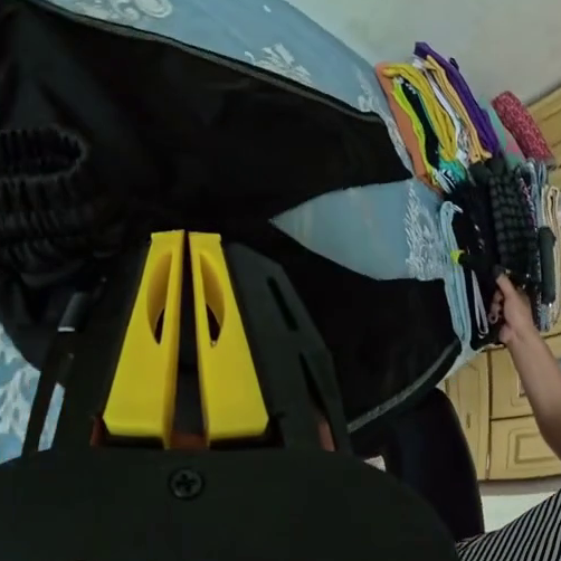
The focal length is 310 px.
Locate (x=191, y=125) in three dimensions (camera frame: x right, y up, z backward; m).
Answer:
(-0.116, 0.217, -0.391)

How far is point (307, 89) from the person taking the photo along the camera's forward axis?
0.670 metres

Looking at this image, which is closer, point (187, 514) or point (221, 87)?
point (187, 514)

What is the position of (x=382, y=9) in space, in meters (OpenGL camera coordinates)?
(0.474, 0.978, -0.909)

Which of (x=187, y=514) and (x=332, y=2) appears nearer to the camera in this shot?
(x=187, y=514)

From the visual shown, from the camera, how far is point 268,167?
0.486 metres

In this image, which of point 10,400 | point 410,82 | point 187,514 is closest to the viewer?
point 187,514

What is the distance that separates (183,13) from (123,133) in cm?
41.9

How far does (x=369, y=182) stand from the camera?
0.736m

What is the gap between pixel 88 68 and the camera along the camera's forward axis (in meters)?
0.246

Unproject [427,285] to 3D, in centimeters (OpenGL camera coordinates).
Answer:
(39.6, -2.0, -82.0)

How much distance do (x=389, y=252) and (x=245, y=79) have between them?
1.572ft

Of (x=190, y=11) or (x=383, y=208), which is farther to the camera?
(x=383, y=208)

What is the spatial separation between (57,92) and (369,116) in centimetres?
88.7

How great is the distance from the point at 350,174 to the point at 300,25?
58.7 cm

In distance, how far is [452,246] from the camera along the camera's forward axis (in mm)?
993

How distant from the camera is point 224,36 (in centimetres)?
52.4

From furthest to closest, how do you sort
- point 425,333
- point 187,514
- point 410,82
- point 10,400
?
point 410,82, point 425,333, point 10,400, point 187,514

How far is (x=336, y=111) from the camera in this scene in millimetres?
733

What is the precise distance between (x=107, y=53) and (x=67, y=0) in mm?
176

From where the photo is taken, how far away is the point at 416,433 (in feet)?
2.234

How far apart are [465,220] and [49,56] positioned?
1163 millimetres

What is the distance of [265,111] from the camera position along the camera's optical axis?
505 millimetres
